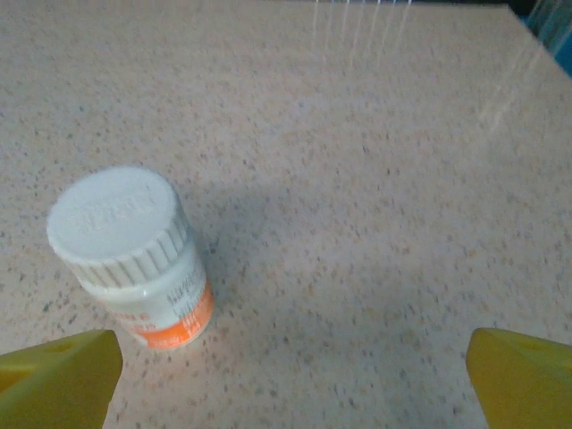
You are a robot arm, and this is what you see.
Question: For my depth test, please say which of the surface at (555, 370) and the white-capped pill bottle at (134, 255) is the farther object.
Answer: The white-capped pill bottle at (134, 255) is further away.

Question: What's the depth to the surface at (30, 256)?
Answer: Its depth is about 19.3cm.

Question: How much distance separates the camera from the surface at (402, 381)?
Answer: Looks like 16.2cm.

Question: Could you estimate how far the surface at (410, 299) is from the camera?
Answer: 18.6cm or so.

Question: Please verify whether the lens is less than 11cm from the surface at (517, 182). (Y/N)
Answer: N

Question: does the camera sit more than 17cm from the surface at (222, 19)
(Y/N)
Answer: Y

